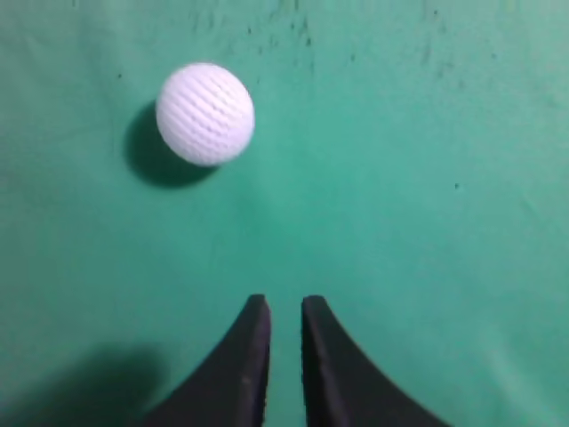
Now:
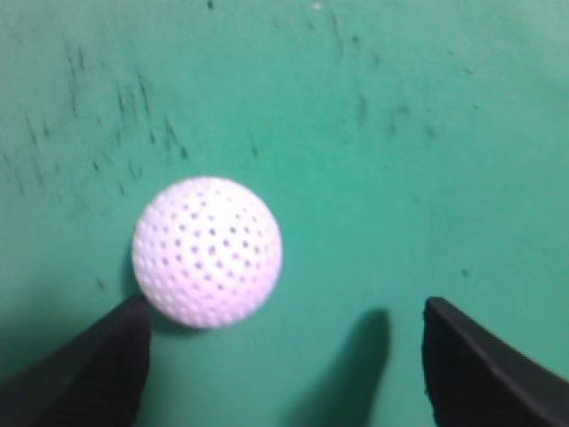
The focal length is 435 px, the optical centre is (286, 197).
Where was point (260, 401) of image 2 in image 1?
[296, 231]
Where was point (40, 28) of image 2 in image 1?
out of view
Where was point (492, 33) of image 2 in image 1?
[512, 37]
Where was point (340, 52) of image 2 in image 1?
[424, 15]
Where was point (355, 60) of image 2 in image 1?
[431, 23]
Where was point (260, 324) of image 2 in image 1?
[315, 175]
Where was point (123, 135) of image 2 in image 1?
[274, 16]
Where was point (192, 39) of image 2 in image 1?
out of view
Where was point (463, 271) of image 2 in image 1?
[456, 181]
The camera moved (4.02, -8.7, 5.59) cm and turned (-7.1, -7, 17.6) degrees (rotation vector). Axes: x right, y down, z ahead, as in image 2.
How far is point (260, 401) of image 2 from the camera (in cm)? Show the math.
Same point in image 1: (296, 231)
Lens distortion: small
Without the rotation = (296, 231) rotated by (7.1, 7, -17.6) degrees = (350, 165)
Parallax in y = 165 − 401 = -236 px
Pixels from centre = 165 − 197 = -32 px
Depth = (focal length × move down − pixels from centre × move ahead) ÷ parallax = (435 × (-8.7) − (-32) × 5.59) ÷ (-236) = (-3784.5 − (-178.88)) ÷ (-236) = -3605.62 ÷ (-236) = 15.3 cm
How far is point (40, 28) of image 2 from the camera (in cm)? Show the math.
Same point in image 1: out of view, so can't triangulate
Estimated depth ≈ 13.0 cm
